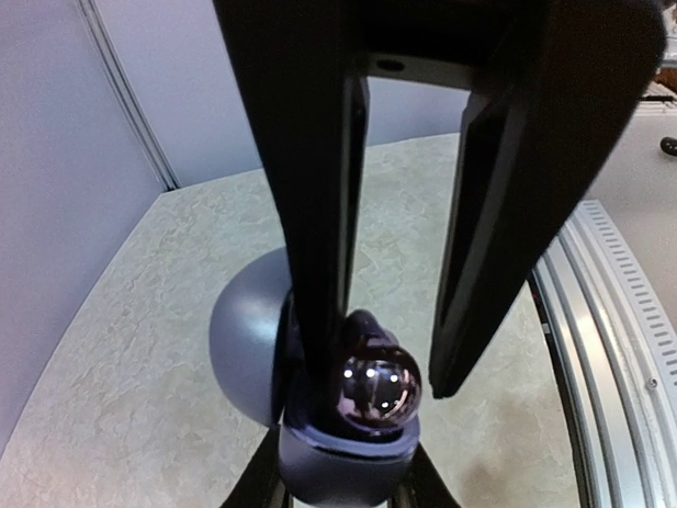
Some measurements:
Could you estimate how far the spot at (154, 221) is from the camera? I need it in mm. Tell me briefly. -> From the lens, the spot at (154, 221) is about 729 millimetres away.
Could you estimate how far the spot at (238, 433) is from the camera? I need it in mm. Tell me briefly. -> From the lens, the spot at (238, 433) is about 326 millimetres away.
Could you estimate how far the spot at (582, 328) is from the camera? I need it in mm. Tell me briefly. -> From the lens, the spot at (582, 328) is about 309 millimetres away.
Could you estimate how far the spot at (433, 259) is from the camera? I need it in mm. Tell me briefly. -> From the lens, the spot at (433, 259) is about 438 millimetres away.
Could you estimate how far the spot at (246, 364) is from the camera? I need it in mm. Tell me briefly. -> From the lens, the spot at (246, 364) is about 61 millimetres away.
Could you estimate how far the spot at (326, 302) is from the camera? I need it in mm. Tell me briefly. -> From the lens, the spot at (326, 302) is about 64 millimetres away.
